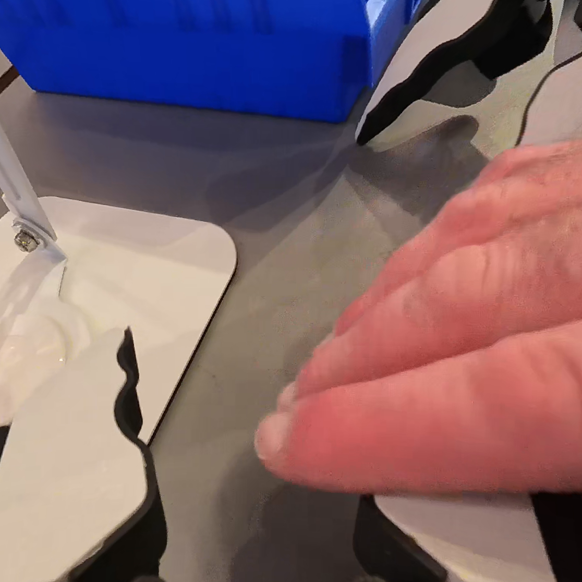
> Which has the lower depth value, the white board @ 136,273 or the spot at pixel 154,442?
the spot at pixel 154,442
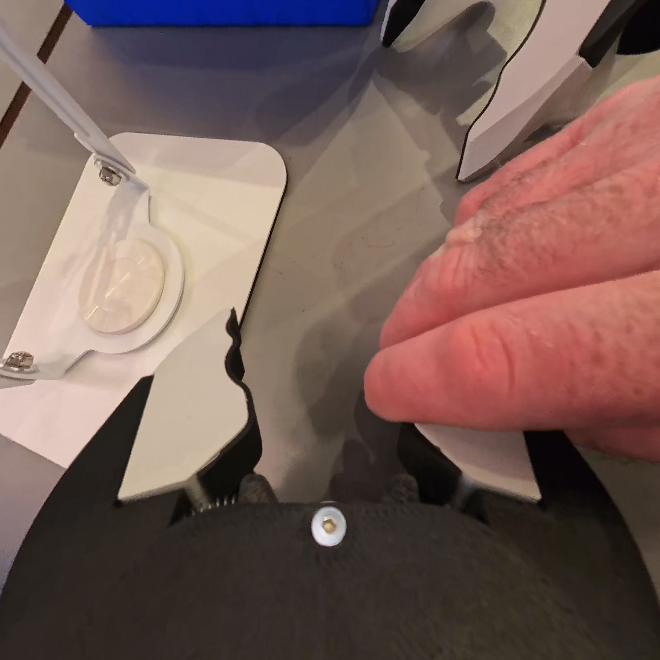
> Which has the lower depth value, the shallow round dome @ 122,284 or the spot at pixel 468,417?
the spot at pixel 468,417
